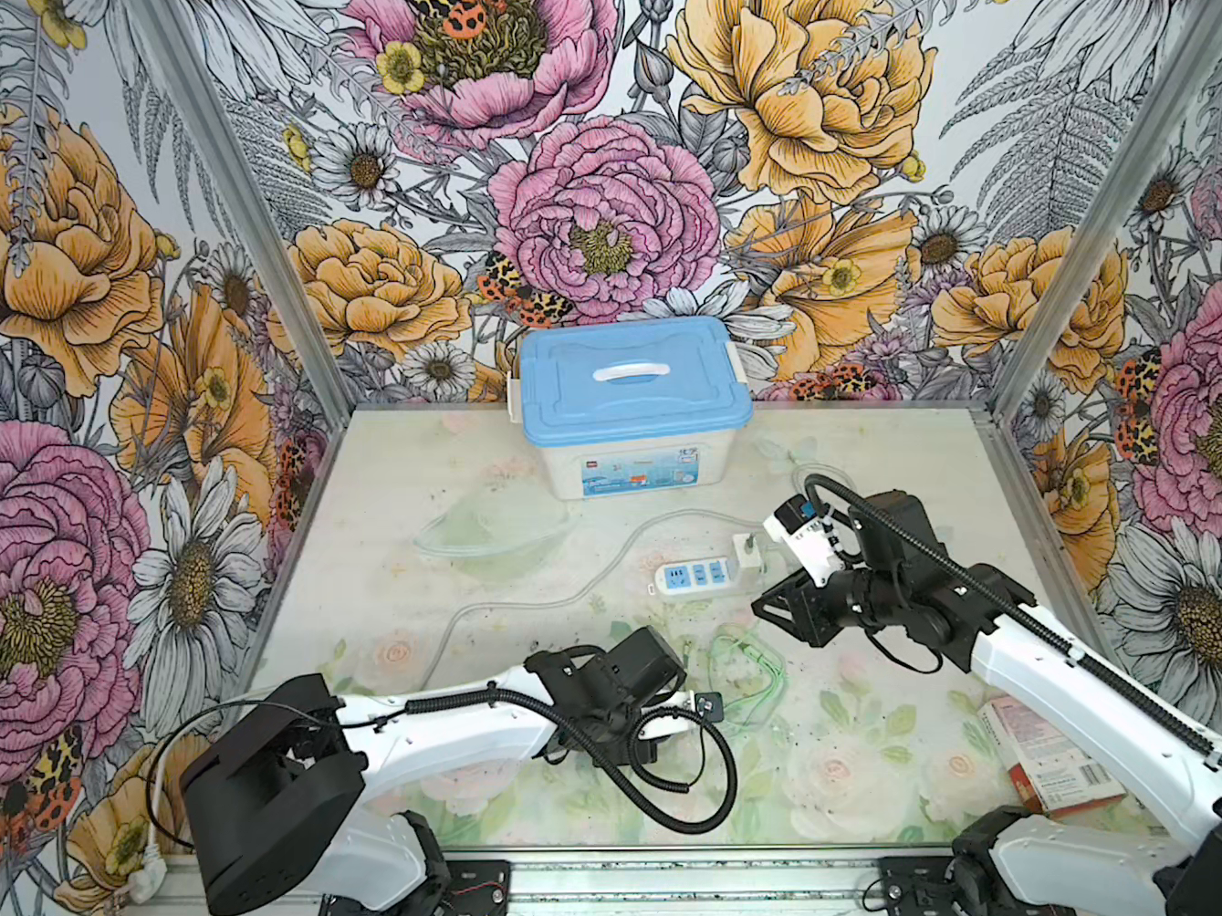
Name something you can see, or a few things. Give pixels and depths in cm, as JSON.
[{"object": "white blue-lid storage box", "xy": [612, 407], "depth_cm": 99.9}]
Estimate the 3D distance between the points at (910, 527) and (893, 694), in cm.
38.7
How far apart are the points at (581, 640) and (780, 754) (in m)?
0.296
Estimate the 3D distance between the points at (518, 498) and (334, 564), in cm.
28.7
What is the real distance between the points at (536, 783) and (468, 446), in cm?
58.4
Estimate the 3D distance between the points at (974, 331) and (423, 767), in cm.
107.5
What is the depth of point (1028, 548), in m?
1.054
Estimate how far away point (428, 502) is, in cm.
111.1
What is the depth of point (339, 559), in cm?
104.1
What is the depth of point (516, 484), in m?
1.132
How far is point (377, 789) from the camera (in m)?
0.470
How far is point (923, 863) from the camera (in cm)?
77.8
